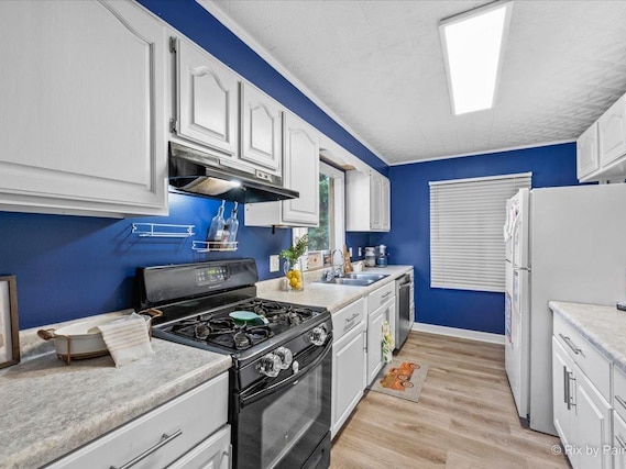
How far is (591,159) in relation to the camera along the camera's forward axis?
282 cm

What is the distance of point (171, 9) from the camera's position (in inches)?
54.0

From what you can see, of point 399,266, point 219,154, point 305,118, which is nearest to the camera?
point 219,154

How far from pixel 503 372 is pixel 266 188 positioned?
2.93 m

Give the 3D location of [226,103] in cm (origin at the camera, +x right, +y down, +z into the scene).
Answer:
(-40, -61, 134)

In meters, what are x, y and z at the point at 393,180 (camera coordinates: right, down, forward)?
(1.21, -0.82, 4.44)

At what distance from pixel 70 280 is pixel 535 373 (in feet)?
8.74

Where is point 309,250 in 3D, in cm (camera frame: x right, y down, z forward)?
(-4, 17, 305)

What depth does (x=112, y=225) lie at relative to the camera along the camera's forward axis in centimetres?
121

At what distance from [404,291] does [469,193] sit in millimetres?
1653

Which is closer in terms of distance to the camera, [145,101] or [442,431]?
[145,101]

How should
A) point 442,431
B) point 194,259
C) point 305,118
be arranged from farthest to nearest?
point 305,118 → point 442,431 → point 194,259

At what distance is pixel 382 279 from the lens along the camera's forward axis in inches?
109

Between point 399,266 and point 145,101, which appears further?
point 399,266

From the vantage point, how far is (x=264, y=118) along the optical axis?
1.58 m

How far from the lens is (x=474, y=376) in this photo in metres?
2.75

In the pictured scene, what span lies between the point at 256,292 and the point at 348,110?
1849 mm

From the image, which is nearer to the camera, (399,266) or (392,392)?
(392,392)

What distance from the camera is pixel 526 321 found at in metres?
2.02

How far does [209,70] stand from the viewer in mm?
1249

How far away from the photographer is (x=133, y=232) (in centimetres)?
128

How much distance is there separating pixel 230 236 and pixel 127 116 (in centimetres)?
86

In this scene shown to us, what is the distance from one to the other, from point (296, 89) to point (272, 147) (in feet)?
2.90
